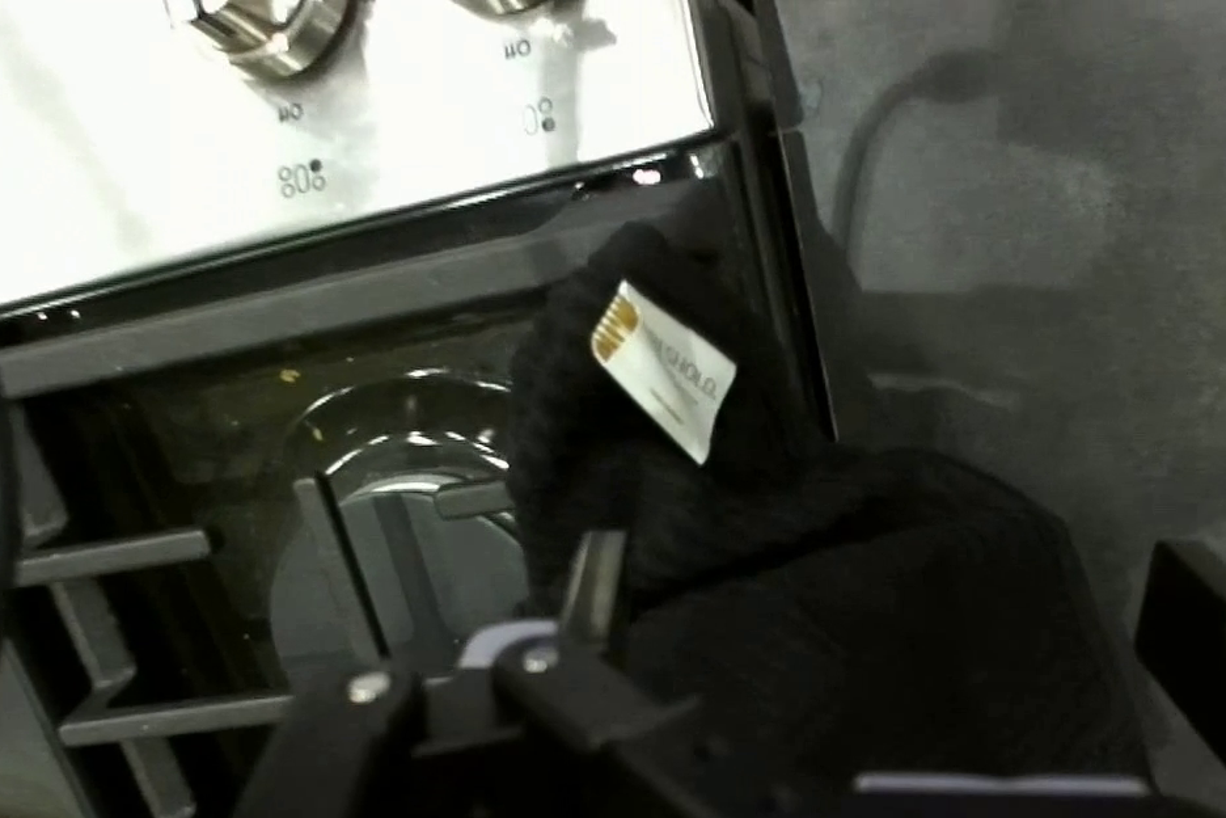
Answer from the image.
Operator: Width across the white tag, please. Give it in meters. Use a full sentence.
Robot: A grasp on the white tag requires a jaw opening of about 0.024m.
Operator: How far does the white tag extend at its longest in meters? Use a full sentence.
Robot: The overall length of the white tag works out to 0.037m.
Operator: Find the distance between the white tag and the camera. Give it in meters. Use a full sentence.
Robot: The white tag is at a depth of 0.230m.
